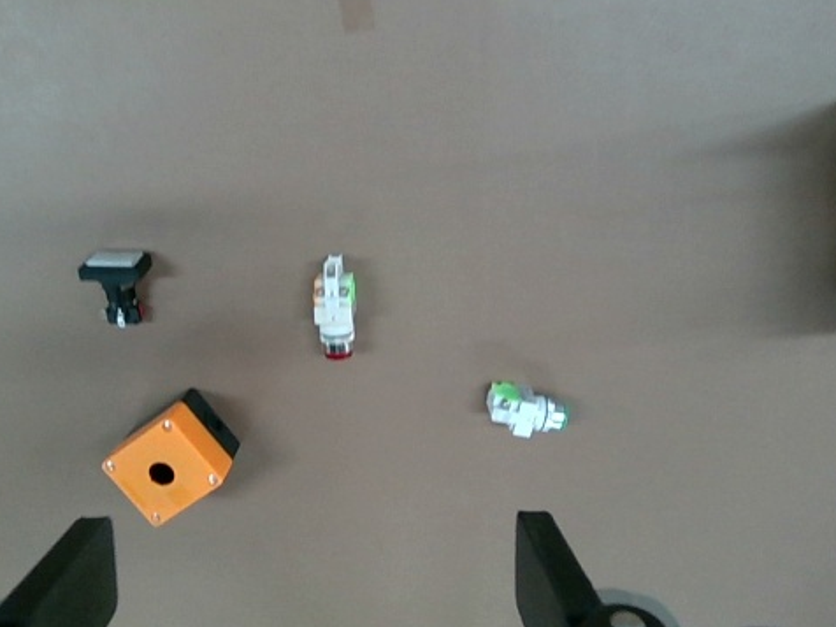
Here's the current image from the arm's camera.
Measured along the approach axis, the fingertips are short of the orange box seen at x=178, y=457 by 37.2 cm.
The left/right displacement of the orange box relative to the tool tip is 13.8 cm to the left.
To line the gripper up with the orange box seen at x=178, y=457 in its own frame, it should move 13.8 cm to the left and 11.9 cm down.
